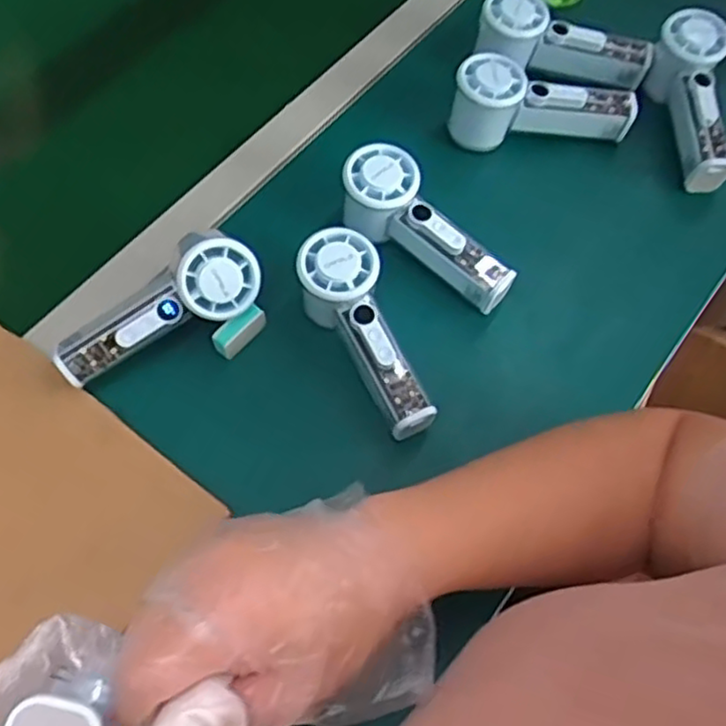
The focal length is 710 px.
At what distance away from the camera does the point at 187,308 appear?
1.622 feet

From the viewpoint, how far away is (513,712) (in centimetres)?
27.8

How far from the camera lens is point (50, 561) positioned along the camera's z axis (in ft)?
1.466

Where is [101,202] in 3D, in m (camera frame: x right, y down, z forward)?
(-0.528, -0.324, 1.435)

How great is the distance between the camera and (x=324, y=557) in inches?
11.39

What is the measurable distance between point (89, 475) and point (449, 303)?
288 millimetres

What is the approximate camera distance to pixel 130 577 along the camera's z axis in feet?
1.492

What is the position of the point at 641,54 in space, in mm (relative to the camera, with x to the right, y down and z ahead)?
(245, -271, 630)

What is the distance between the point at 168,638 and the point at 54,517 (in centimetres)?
23.3

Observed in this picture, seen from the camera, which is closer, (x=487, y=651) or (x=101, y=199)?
(x=487, y=651)

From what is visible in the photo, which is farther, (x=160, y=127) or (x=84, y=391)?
(x=160, y=127)

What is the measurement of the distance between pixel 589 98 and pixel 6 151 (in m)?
1.086

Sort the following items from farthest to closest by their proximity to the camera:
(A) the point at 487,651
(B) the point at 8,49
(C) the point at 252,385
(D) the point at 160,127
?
(D) the point at 160,127 → (B) the point at 8,49 → (C) the point at 252,385 → (A) the point at 487,651

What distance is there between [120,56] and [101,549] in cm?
99.2

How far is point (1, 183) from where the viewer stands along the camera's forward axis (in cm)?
132.0

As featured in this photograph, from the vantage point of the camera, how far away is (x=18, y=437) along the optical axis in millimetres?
458

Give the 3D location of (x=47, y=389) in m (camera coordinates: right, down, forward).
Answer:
(-0.214, 0.018, 0.479)

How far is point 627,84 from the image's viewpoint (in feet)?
2.075

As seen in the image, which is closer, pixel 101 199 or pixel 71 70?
pixel 71 70

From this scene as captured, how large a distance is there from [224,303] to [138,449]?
0.381 ft

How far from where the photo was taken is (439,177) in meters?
0.599

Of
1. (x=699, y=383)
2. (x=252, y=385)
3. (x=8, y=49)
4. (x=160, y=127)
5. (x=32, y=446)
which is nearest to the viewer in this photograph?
(x=32, y=446)

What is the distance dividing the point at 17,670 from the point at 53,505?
20.6 cm
